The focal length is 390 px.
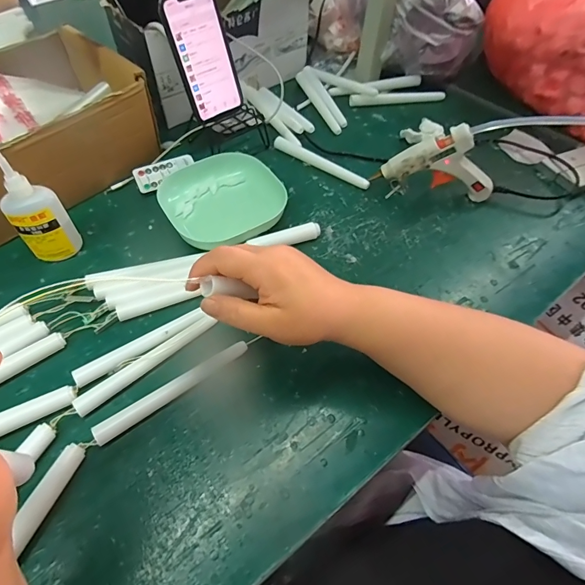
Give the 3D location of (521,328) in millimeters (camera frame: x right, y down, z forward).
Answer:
(187, 29, 343)

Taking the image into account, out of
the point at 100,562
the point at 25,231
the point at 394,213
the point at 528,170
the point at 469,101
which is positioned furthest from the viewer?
the point at 469,101

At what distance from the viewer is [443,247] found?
474 mm

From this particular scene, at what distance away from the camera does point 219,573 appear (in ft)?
0.944

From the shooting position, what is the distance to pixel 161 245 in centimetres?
46.1

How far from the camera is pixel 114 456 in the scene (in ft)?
1.075

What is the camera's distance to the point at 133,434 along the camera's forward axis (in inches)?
13.31

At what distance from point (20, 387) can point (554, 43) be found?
0.774m

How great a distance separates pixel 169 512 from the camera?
0.305 metres

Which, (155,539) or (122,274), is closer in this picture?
(155,539)

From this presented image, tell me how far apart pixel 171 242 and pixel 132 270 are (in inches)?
2.50

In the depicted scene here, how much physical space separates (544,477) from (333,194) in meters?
0.363

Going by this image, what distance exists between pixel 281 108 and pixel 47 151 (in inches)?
12.90

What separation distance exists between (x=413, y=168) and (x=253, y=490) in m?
0.400

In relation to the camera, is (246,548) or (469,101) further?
(469,101)

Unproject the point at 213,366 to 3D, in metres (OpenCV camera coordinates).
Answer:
(-0.077, 0.070, 0.370)

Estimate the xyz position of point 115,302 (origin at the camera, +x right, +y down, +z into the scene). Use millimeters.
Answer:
(-186, 10, 392)

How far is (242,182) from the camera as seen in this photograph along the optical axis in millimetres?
515

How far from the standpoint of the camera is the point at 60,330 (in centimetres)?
38.4

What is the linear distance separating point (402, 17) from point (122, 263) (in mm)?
552

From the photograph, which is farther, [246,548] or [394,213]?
[394,213]

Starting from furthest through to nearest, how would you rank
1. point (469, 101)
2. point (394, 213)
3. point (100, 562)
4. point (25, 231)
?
point (469, 101), point (394, 213), point (25, 231), point (100, 562)

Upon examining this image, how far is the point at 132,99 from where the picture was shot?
0.469 m
